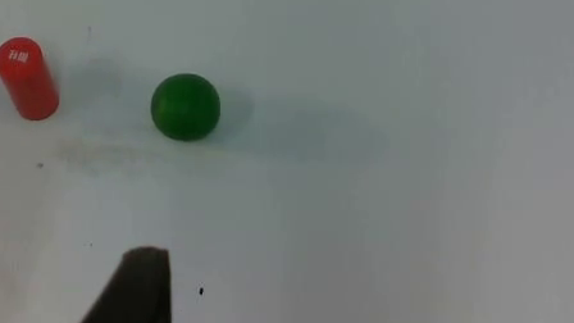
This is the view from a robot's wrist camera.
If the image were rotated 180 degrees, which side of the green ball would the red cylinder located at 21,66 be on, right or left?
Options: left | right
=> right
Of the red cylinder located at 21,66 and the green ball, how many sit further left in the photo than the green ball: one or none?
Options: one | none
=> one
